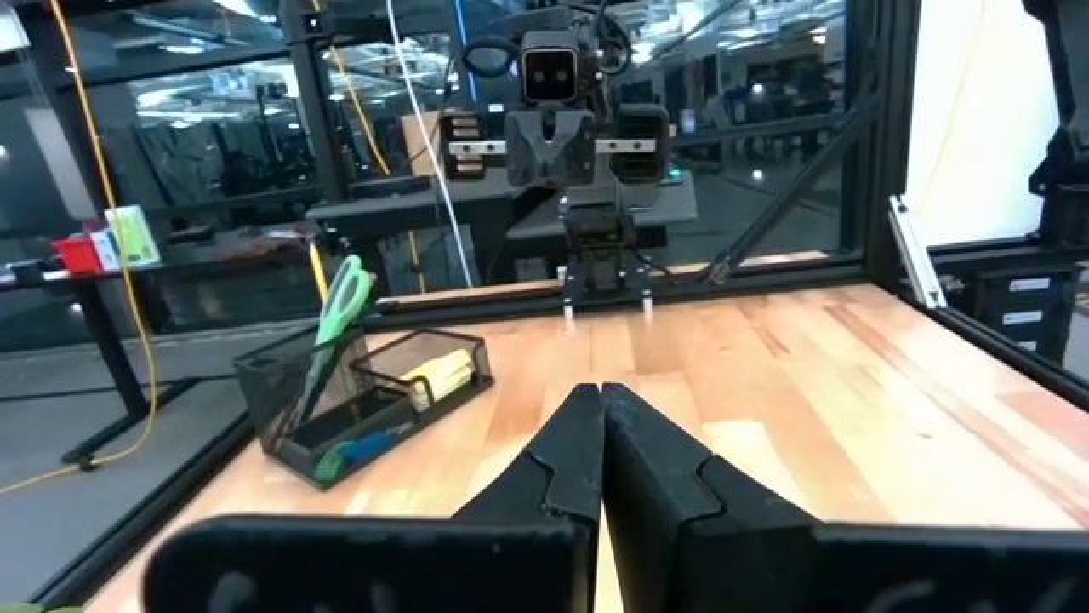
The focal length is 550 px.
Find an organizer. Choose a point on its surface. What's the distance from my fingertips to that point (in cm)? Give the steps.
Where the fingertips would meet: at (600, 408), depth ≈ 11.0 cm
Organizer: at (380, 401), depth ≈ 52.8 cm
Forward = object depth − fingertip depth = 52.8 − 11.0 = 41.8 cm
Right of the fingertips ≈ -17.2 cm
Down from the fingertips ≈ 6.6 cm
Distance = √(forward² + right² + down²) = √(41.8² + (-17.2)² + 6.6²) = 45.7 cm
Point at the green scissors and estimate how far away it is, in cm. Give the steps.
Position in the image: (349, 290)
Opposite edges: (294, 426), (362, 261)
Size in the image = √((362 − 294)² + (426 − 261)²) = 178 px
Real size ≈ 15.9 cm
Distance = focal length × real size / size in the image = 550 × 15.9 / 178 = 49.1 cm
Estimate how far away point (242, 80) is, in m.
3.248
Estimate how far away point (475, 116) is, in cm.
45.0
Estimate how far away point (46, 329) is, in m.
3.589
